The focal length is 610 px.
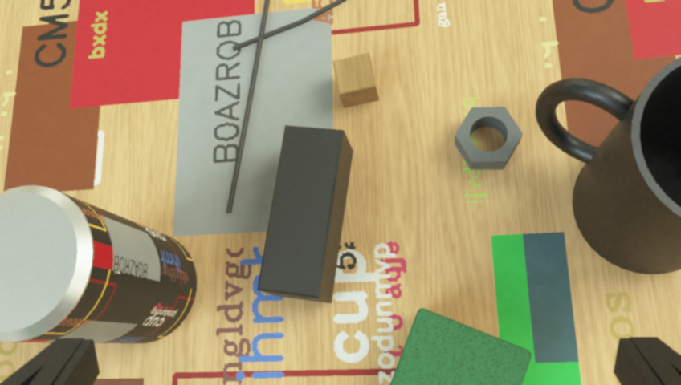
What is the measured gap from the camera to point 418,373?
0.307 m

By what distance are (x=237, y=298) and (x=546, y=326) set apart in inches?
6.85

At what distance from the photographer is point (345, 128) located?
0.375 m

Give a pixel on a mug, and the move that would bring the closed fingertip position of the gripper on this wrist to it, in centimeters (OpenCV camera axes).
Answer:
[620,172], offset (11.3, -3.5, 15.3)

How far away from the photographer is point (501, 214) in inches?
13.70

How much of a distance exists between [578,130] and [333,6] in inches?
6.67

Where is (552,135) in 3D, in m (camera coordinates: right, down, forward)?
(0.110, -0.029, 0.317)

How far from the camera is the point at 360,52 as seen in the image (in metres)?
0.386

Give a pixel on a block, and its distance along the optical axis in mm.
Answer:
(307, 214), 324 mm

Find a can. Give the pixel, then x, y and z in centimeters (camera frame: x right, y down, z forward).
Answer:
(87,273), at (-10.3, 3.3, 25.1)

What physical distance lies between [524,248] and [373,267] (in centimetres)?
8.4

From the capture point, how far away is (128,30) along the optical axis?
1.370 ft

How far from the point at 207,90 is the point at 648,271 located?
0.279 m

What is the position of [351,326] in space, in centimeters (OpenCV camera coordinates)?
(0.6, 7.5, 34.6)

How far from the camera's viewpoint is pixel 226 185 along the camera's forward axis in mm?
379

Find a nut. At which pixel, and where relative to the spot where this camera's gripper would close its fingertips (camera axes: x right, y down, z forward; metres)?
(495, 122), offset (0.086, -0.067, 0.250)

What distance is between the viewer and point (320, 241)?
0.320 meters

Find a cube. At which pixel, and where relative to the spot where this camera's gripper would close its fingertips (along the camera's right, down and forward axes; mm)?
(356,80), offset (7, -92, 258)

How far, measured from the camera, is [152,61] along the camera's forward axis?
1.341ft

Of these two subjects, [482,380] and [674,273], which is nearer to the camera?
[482,380]

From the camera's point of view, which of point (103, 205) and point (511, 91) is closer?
point (511, 91)

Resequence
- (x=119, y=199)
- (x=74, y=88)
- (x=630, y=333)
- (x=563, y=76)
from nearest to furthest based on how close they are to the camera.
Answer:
(x=630, y=333), (x=563, y=76), (x=119, y=199), (x=74, y=88)
